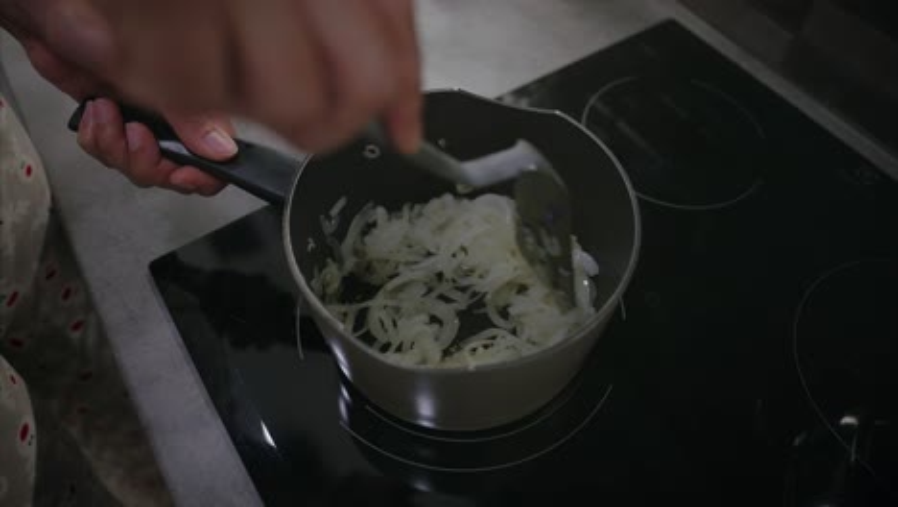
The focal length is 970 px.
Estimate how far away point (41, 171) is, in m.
0.60
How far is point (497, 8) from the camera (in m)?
0.72
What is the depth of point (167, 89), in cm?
26.5
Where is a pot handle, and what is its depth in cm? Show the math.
Position in the image: (235, 169)
Opposite edges: (77, 108), (290, 183)
Span in the image = sqrt((290 - 77)**2 + (183 - 108)**2) = 226 px
True span ~ 11.5 cm
Distance from the camera = focal length * true span / span in the image = 970 * 11.5 / 226 = 49.4 cm
